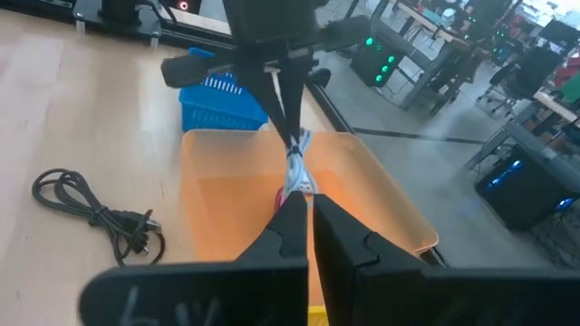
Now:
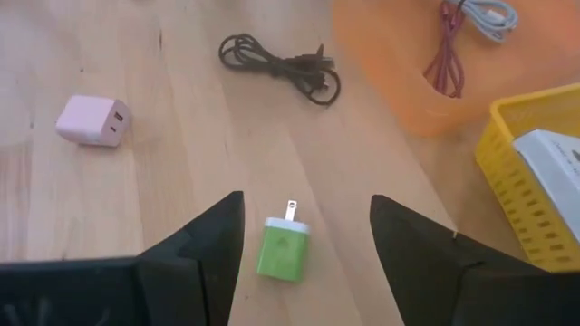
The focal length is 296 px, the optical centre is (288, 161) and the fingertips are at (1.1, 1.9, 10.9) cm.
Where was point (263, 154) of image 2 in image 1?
out of view
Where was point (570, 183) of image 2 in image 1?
out of view
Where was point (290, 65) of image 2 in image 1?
[114, 219]
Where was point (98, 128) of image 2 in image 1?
out of view
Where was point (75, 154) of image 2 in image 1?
out of view
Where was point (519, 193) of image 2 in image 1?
out of view
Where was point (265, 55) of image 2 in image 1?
[90, 200]
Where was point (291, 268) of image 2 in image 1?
out of view
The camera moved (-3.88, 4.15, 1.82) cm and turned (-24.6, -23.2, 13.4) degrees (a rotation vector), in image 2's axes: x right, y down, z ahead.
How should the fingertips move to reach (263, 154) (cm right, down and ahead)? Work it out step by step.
Same point in image 1: out of view, so can't triangulate
Depth by eye ≈ 25.5 cm
Right of the camera = (x − centre x) × depth / focal length = (263 − 288) × 25.5 / 296 = -2.2 cm
Down from the camera = (y − centre y) × depth / focal length = (154 − 161) × 25.5 / 296 = -0.6 cm
From the fingertips = (right, down, depth) − fingertips = (-2.2, -0.6, 25.5) − (1.1, 1.9, 10.9) = (-3.3, -2.5, 14.6) cm
Is that point where the fingertips would close? no
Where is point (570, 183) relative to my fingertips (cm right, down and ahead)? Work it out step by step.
Same point in image 1: out of view, so can't triangulate
Depth by eye ≈ 15.8 cm
Right of the camera = (x − centre x) × depth / focal length = (570 − 288) × 15.8 / 296 = 15.1 cm
Down from the camera = (y − centre y) × depth / focal length = (183 − 161) × 15.8 / 296 = 1.2 cm
From the fingertips = (right, down, depth) − fingertips = (15.1, 1.2, 15.8) − (1.1, 1.9, 10.9) = (14.0, -0.7, 4.9) cm
Is that point where the fingertips would close? no
